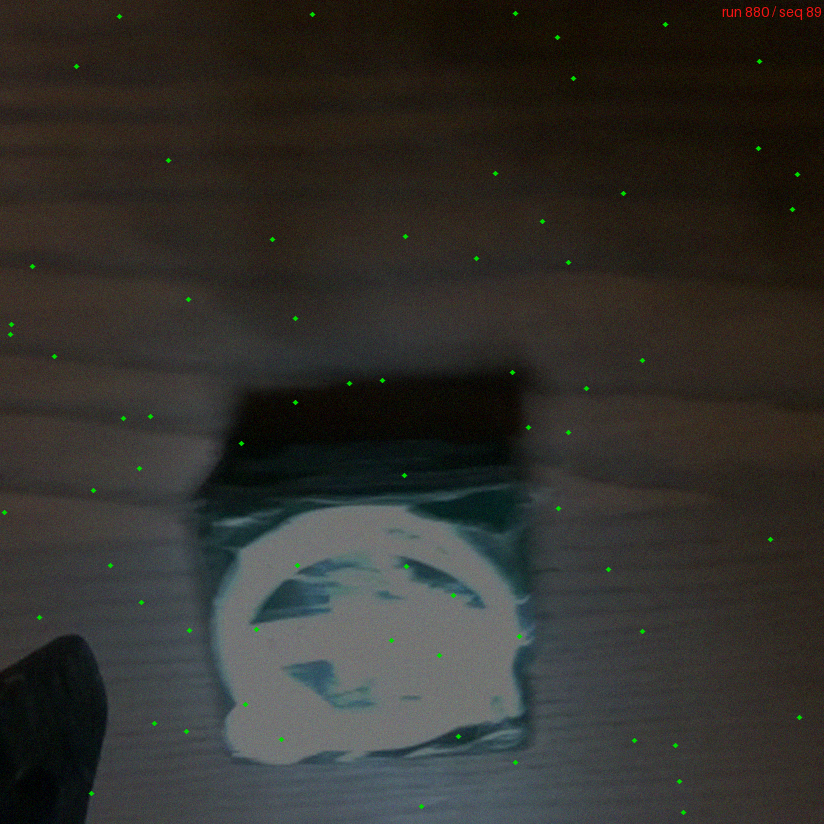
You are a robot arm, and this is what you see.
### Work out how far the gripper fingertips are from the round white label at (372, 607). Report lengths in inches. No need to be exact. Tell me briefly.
My estimate: 2 inches.

